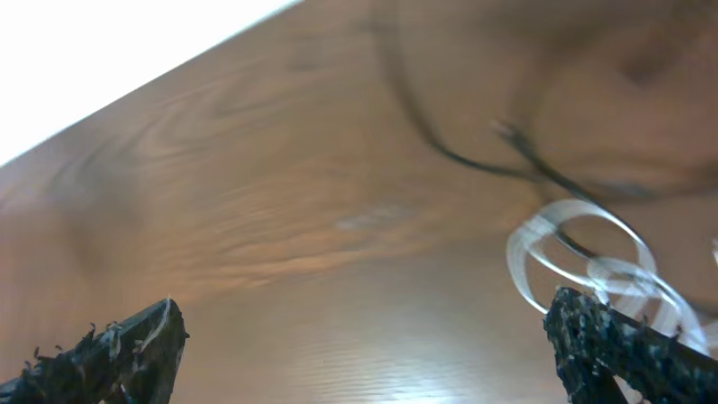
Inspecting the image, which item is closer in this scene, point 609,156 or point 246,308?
point 609,156

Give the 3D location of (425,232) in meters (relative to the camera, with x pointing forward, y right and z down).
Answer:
(0.375, 0.072, 0.034)

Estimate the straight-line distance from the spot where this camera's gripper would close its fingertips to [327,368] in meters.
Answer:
0.34

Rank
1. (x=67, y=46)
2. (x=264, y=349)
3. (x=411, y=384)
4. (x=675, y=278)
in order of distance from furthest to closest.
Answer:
(x=67, y=46)
(x=264, y=349)
(x=411, y=384)
(x=675, y=278)

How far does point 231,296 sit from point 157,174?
0.755ft

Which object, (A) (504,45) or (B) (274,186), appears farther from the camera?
(B) (274,186)

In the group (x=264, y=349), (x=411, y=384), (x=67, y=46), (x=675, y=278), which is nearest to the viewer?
(x=675, y=278)

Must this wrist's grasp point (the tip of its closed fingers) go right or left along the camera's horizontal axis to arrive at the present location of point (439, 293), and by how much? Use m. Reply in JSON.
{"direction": "right", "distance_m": 0.084}

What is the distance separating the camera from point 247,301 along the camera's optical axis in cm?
45.3

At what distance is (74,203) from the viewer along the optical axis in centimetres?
62.2

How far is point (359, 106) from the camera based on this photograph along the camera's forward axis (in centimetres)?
42.5

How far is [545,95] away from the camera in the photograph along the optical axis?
0.35m

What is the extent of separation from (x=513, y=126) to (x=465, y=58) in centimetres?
9.0

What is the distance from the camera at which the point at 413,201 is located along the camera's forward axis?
38.5cm

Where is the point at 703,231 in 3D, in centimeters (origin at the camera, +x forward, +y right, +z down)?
(28.7, 27.7, 2.5)

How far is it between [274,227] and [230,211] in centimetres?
7.4

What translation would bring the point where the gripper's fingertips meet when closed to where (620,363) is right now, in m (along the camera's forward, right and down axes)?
(-0.025, 0.051, -0.003)

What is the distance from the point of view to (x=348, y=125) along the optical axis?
42.8cm

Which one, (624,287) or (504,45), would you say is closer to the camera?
(624,287)

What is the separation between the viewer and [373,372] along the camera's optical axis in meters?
0.38

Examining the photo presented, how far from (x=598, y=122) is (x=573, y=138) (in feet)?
0.08

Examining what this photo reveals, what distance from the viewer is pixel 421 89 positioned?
15.64 inches

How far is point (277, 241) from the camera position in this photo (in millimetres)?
446

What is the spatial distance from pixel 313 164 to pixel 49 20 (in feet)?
1.20

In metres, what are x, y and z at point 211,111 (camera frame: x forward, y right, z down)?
(0.519, -0.206, -0.126)

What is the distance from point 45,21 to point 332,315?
1.624 ft

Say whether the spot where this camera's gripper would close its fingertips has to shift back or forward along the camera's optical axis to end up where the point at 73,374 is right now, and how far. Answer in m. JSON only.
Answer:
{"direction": "back", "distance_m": 0.033}
